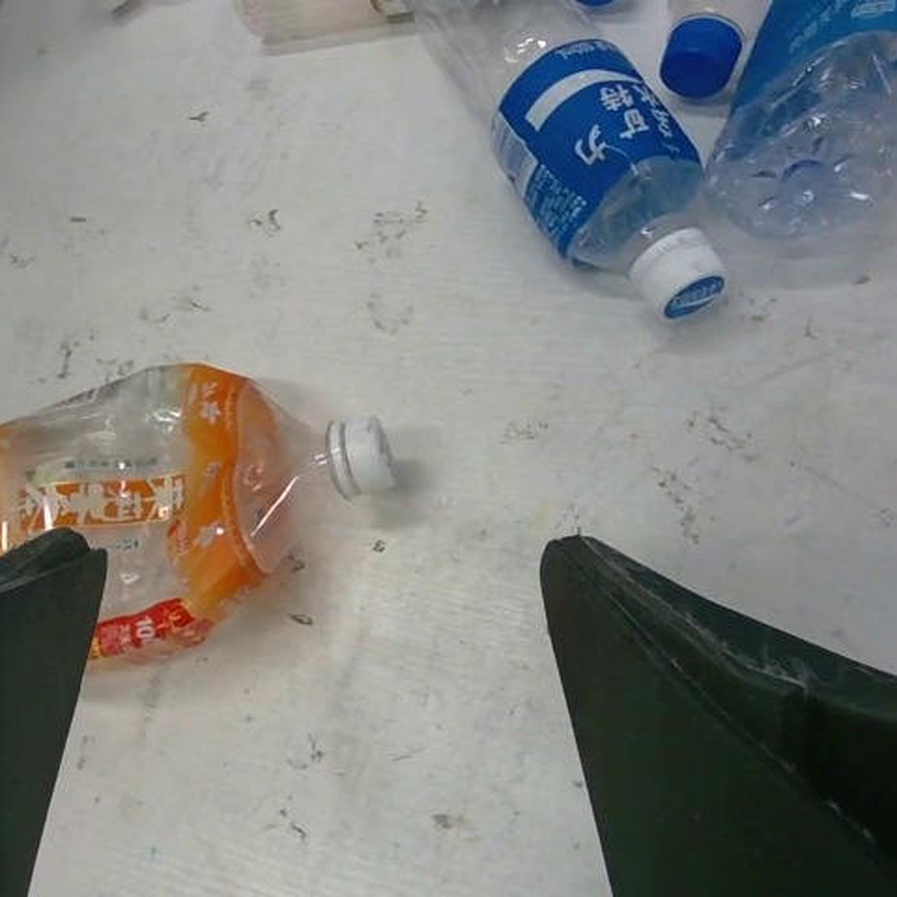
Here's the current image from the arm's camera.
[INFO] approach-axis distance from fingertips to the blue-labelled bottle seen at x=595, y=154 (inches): 8.0
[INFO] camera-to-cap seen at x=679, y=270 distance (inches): 11.7
